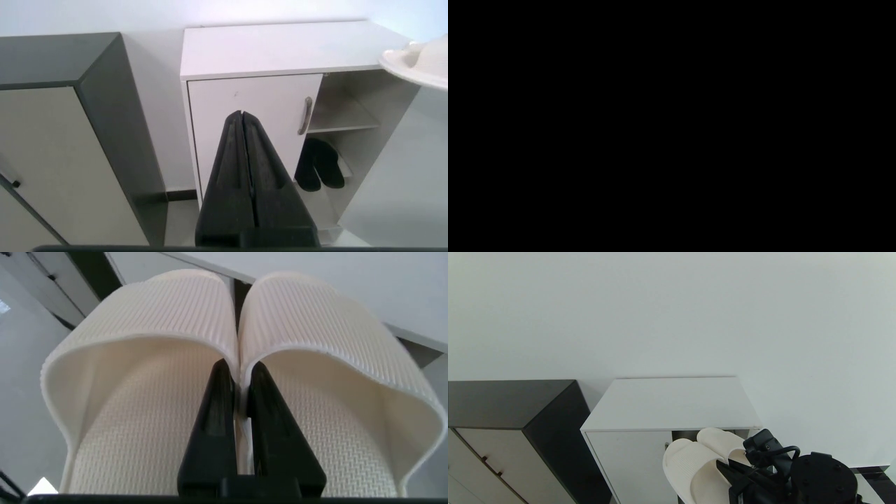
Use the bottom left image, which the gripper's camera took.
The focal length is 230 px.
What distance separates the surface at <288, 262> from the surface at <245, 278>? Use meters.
0.070 m
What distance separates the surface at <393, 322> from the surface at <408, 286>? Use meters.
0.076 m
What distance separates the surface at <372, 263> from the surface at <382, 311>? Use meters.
0.095 m
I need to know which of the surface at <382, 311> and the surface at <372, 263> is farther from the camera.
The surface at <372, 263>
